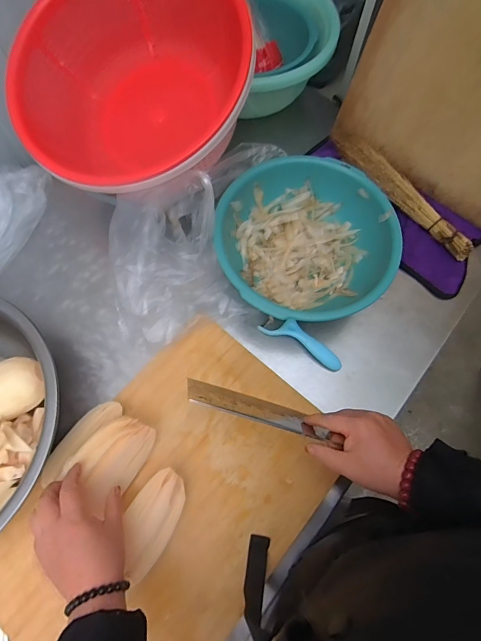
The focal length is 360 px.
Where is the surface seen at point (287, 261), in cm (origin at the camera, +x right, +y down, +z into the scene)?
(8.2, -10.3, 62.5)

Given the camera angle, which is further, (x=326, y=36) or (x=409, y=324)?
(x=326, y=36)

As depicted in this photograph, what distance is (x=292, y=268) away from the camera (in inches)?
24.49

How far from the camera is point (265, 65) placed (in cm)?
70.8

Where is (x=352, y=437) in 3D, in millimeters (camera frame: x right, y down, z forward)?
(125, 131, 399)

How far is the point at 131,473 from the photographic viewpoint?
0.482 m

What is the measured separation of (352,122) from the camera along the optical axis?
0.687 m

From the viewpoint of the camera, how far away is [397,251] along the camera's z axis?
1.771ft

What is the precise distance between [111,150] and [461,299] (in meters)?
0.660

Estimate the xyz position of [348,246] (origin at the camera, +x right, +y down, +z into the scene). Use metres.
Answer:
(0.190, -0.129, 0.626)

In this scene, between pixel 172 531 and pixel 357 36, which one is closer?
pixel 172 531

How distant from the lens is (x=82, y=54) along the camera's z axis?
58.4 centimetres

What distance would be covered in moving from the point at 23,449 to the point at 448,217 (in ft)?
2.564

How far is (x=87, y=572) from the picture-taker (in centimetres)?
37.1

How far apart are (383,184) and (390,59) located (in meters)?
0.196

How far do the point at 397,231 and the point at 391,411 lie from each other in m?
0.278

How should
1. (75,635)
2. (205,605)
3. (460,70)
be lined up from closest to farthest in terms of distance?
(75,635) < (205,605) < (460,70)

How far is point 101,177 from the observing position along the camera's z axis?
1.830ft

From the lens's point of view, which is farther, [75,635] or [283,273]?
[283,273]

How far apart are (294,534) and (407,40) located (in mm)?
767

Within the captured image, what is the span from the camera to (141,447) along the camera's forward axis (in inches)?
19.46

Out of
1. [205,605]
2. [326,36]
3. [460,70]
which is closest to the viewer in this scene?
[205,605]

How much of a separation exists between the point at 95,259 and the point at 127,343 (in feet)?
0.547
